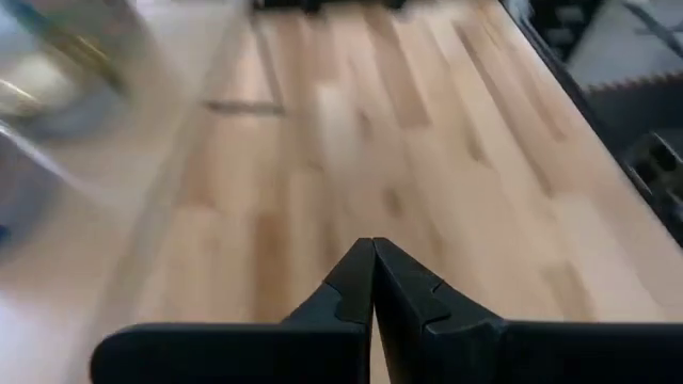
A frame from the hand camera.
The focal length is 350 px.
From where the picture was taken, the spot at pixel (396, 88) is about 18.2 in away.
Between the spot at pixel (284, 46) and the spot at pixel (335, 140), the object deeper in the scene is the spot at pixel (284, 46).
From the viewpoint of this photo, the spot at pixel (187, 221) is 14.4 in away.
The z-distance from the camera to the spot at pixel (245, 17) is 22.9 in.
